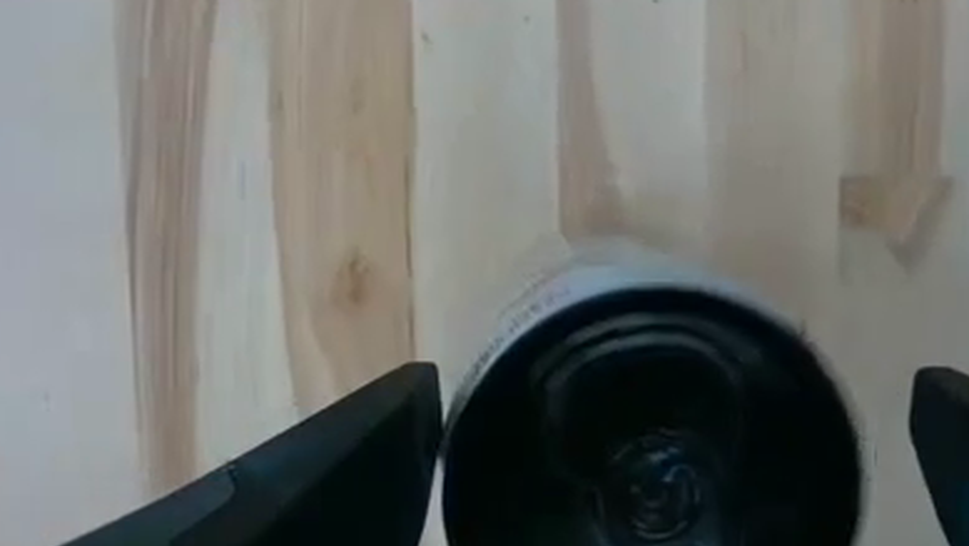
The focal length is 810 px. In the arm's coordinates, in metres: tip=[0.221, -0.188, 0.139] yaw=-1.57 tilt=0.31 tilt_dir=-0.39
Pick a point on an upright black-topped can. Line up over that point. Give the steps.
Upright black-topped can: pixel (648, 494)
Going straight down, the gripper lands at: (679, 401)
Offset right in the picture ≈ -0.004 m
Offset up in the picture ≈ -0.012 m
Picture right, in the arm's axes = (cos(yaw), sin(yaw)) = (cos(-1.57), sin(-1.57)) = (0.001, -1.000)
Picture up, in the arm's axes = (-sin(yaw), cos(yaw)) = (1.000, 0.001)
Move = offset right × picture right + offset up × picture up = -0.004 × (0.001, -1.000) + (-0.012) × (1.000, 0.001) = (-0.012, 0.004) m
Target = tip + move = (0.221, -0.188) + (-0.012, 0.004) = (0.209, -0.184) m
Length of the move = √((-0.012)² + 0.004²) = 0.013 m
Already lined up (within 0.02 m)? 0.013 < 0.02, so yes
